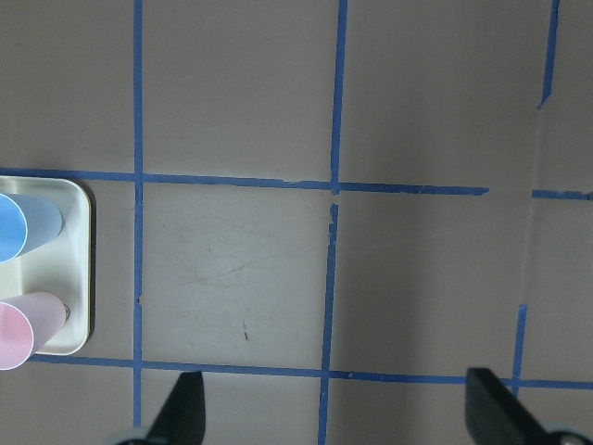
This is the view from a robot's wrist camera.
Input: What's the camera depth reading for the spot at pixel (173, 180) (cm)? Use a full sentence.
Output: In camera coordinates, the spot at pixel (173, 180) has a depth of 52.4 cm.
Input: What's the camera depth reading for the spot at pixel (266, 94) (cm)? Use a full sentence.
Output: In camera coordinates, the spot at pixel (266, 94) has a depth of 50.9 cm.
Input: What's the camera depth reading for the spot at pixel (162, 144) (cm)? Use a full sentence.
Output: In camera coordinates, the spot at pixel (162, 144) has a depth of 51.9 cm.
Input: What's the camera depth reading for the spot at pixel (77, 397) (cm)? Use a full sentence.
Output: In camera coordinates, the spot at pixel (77, 397) has a depth of 55.7 cm.
